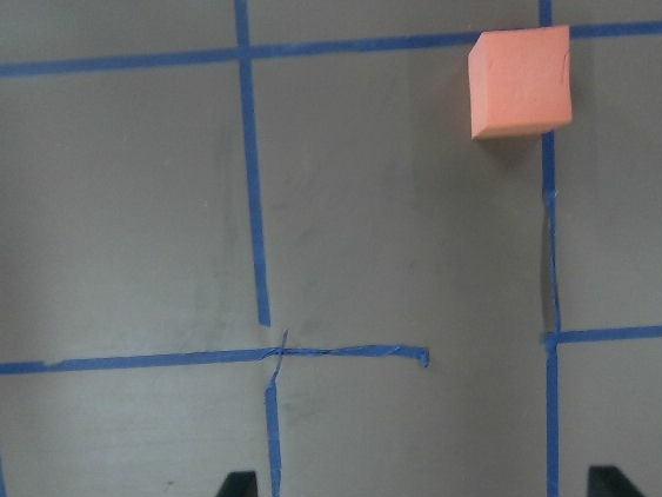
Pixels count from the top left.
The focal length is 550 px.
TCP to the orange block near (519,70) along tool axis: 9.1 inches
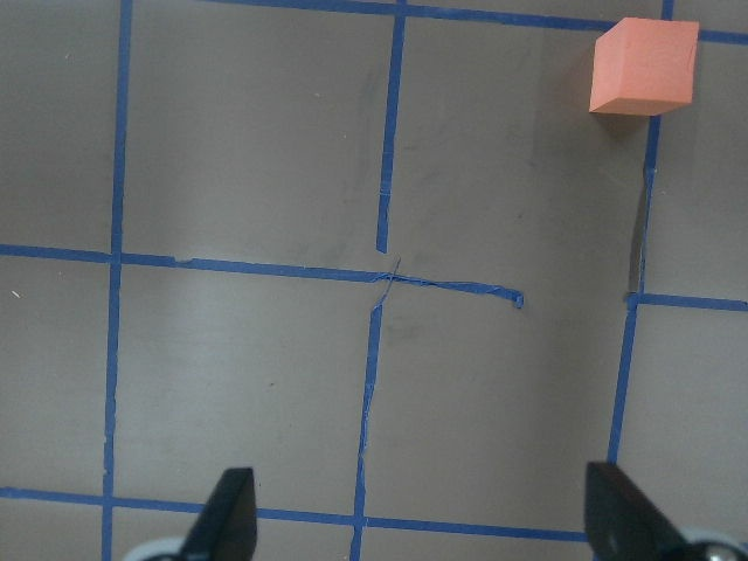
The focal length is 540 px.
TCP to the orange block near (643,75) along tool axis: 11.4 inches
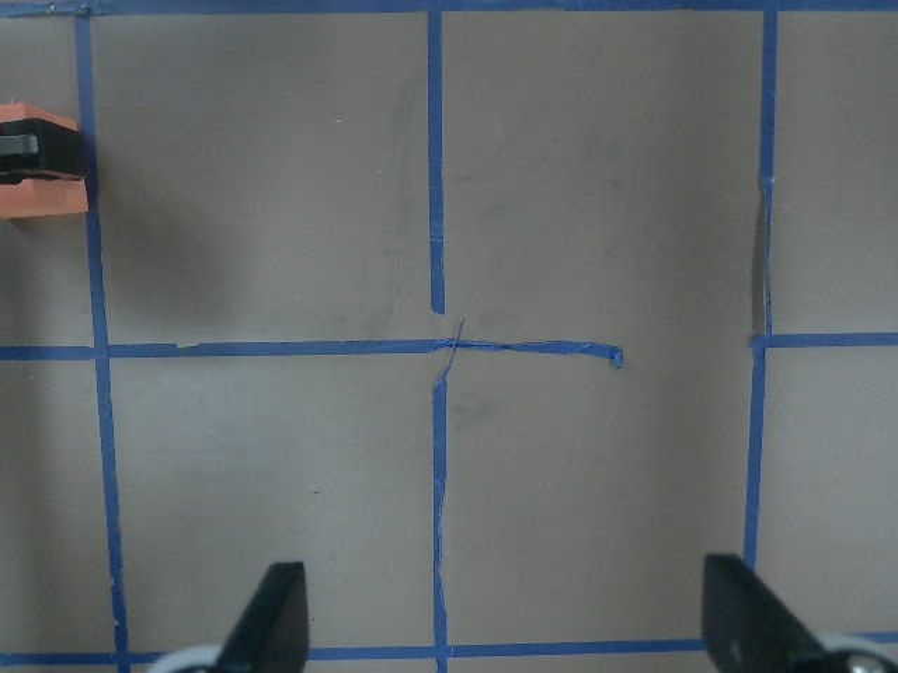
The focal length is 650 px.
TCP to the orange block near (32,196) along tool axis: 10.4 inches
